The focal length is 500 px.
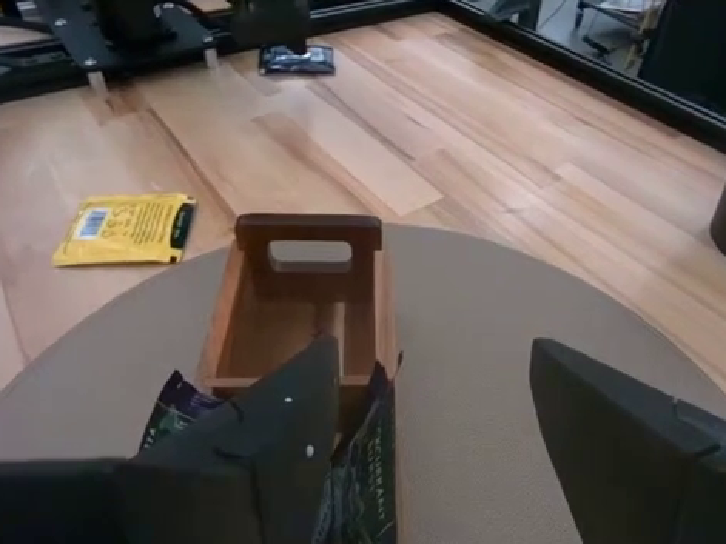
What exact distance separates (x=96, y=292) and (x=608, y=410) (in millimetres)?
291

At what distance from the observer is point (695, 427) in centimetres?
6.4

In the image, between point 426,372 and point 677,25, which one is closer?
point 426,372

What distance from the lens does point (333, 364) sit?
0.311 feet

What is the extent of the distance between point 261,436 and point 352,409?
0.139m

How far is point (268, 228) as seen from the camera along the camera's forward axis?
0.239 metres

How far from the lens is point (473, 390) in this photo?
9.83 inches

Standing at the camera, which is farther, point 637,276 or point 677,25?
point 677,25

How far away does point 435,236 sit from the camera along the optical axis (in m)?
0.332

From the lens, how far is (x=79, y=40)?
1.562 ft

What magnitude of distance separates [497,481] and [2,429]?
22.4cm

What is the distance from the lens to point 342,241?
242 millimetres

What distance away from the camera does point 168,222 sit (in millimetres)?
330

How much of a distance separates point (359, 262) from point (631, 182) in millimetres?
258

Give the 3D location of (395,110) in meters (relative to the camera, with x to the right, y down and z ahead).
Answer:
(0.030, -0.147, 0.454)

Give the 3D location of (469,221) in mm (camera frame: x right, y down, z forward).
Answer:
(74, -35, 345)

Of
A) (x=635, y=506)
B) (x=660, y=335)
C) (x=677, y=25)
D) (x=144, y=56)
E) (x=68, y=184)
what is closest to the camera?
(x=635, y=506)

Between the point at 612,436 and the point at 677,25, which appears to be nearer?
the point at 612,436

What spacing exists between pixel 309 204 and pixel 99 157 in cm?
17.0

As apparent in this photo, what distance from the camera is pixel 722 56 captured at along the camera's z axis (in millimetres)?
1839

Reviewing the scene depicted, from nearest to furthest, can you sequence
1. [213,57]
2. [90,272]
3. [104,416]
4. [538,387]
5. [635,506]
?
[635,506] < [538,387] < [104,416] < [90,272] < [213,57]

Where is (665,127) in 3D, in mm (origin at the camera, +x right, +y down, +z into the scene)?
(281, -135, 446)

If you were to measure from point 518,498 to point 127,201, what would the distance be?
0.984ft
